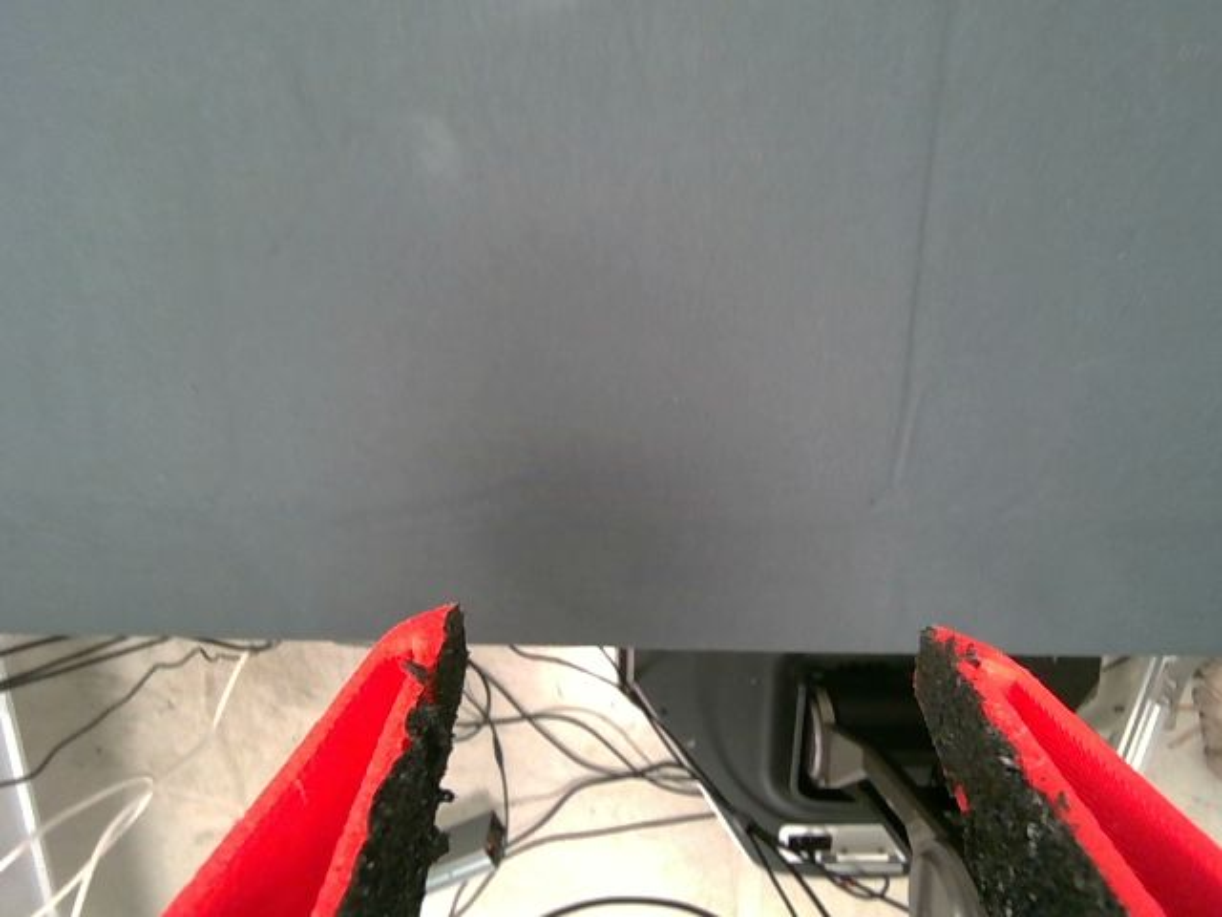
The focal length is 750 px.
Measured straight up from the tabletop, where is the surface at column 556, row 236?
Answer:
0 mm
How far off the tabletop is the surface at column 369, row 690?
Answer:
200 mm
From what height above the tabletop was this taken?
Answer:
269 mm
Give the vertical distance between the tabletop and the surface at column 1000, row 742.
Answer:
205 mm
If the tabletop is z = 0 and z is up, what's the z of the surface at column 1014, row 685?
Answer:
199 mm
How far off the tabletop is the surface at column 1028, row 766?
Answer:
209 mm
